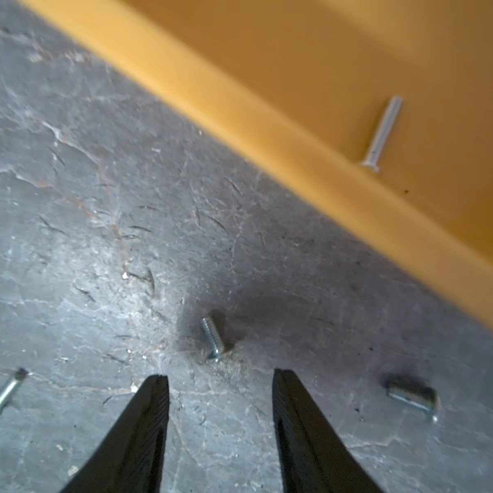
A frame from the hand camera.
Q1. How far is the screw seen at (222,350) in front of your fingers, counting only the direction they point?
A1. 18mm

